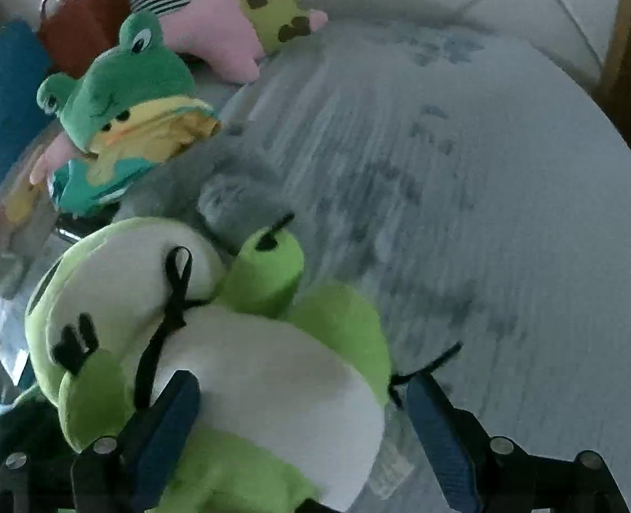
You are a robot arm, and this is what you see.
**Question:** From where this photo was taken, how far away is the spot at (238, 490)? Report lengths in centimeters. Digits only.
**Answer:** 8.4

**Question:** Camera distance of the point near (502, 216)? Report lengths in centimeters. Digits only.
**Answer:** 24.4

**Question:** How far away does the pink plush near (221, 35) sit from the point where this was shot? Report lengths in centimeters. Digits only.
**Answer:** 36.9

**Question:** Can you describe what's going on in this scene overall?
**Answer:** A gripper with two dark fingers is positioned over a green and white plush toy on a pale grey surface with darker patches. Several other soft toys are gathered toward the upper left, including one wearing a green frog hood and a pink one. Much of the right side of the surface is empty.

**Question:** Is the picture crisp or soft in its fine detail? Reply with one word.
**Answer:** Soft

